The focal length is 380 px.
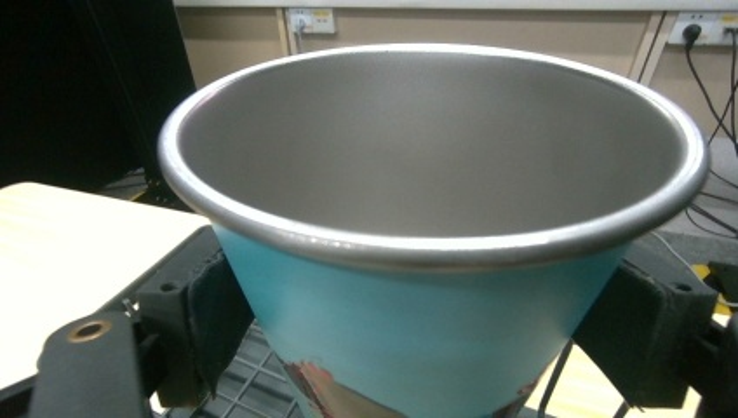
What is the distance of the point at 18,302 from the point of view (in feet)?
1.00

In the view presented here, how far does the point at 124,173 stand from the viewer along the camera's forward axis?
1.38m

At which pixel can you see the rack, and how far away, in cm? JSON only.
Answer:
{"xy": [253, 384], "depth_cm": 21.7}

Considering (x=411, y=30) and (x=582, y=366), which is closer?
(x=582, y=366)

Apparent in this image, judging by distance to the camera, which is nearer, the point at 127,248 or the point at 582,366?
the point at 582,366

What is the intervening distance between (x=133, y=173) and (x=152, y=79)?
15.33 inches

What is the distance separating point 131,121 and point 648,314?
58.88 inches

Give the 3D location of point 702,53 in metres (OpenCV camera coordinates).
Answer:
(0.976, -0.455, 1.100)

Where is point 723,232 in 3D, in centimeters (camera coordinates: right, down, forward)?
(127.9, 8.6, 135.5)

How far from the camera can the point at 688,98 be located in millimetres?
1179

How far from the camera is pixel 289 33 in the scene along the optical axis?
1385 mm

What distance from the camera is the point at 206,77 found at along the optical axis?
5.477 ft

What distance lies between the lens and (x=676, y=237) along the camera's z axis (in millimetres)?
1346

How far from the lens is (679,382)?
0.07 meters

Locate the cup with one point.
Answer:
(436, 347)

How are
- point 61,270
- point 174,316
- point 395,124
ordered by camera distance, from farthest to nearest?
point 61,270, point 395,124, point 174,316

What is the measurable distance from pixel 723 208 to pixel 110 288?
1.92 meters

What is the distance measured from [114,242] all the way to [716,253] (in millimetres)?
1702

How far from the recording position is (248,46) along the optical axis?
1.50 meters
